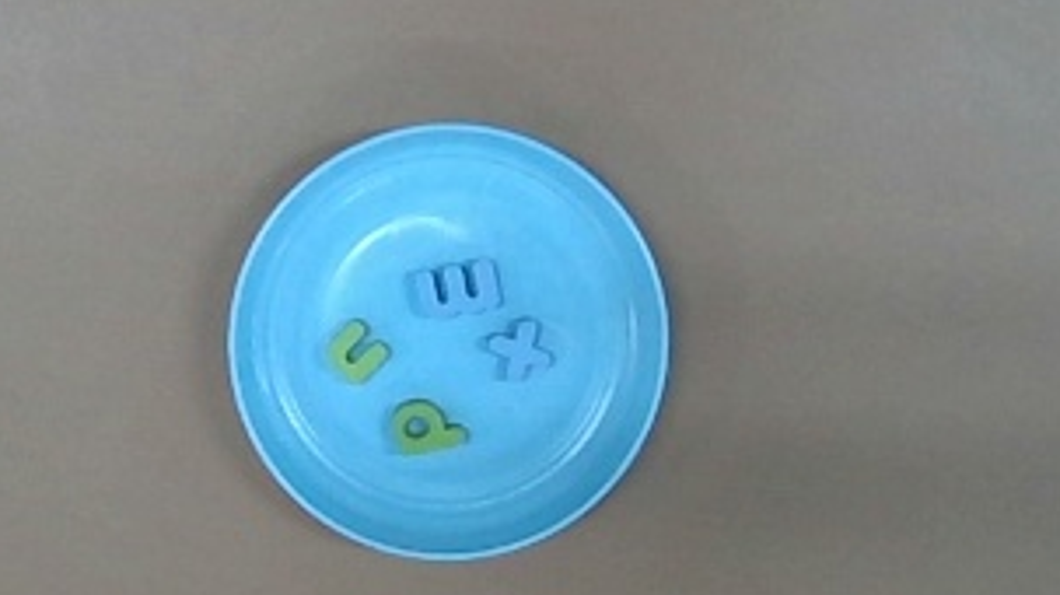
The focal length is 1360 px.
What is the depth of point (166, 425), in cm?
64.1
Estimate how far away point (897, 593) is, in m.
0.658
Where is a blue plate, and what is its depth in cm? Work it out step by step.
Pixel: (453, 306)
Endpoints: (232, 343), (666, 343)
Apparent size = 666 − 232 = 434 px
Real size ≈ 19.9 cm
Depth = focal length × real size / apparent size = 1360 × 19.9 / 434 = 62.4 cm
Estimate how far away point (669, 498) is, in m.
0.651
